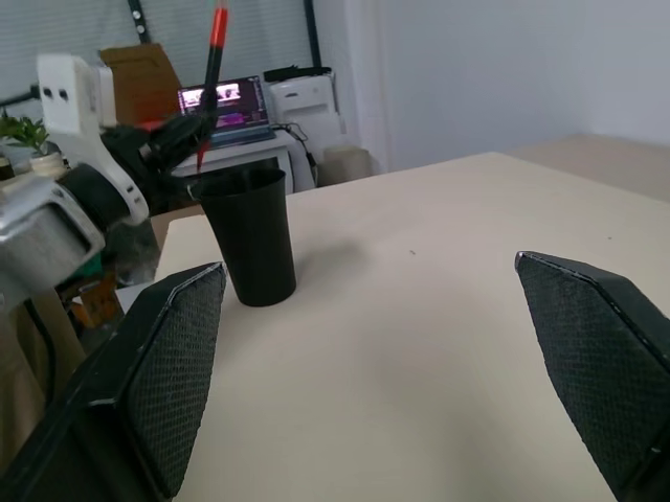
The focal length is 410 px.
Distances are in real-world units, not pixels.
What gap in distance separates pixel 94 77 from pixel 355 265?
0.274m

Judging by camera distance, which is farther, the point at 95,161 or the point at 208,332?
the point at 95,161

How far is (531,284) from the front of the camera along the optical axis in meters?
0.095

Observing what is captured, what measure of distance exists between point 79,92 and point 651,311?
0.994 feet

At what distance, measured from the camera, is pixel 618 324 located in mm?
67

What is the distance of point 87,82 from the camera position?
10.26 inches

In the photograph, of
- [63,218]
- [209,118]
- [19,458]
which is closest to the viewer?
[19,458]

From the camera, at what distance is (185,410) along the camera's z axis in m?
0.073

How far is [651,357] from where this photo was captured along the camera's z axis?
60 mm

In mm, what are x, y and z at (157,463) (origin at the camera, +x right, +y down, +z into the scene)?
(-27, 33, 63)

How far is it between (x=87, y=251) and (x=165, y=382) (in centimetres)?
24.9

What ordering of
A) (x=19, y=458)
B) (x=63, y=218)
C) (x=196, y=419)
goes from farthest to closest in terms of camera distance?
(x=63, y=218)
(x=196, y=419)
(x=19, y=458)

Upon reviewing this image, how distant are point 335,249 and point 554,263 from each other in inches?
14.98

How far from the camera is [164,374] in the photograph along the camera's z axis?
0.218 feet

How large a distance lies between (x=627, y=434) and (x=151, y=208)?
1.025ft

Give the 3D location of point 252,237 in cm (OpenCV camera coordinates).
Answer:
(-6.4, -1.1, 34.8)

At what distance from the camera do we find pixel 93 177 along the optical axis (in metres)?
0.278

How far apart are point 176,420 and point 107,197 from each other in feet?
0.837

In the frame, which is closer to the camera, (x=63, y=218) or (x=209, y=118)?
(x=63, y=218)

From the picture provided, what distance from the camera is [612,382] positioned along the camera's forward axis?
6.8 centimetres

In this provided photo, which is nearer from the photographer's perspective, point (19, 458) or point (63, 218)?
point (19, 458)

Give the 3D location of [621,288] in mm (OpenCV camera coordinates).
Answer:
(51, 7, 71)

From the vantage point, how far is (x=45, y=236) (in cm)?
25.0
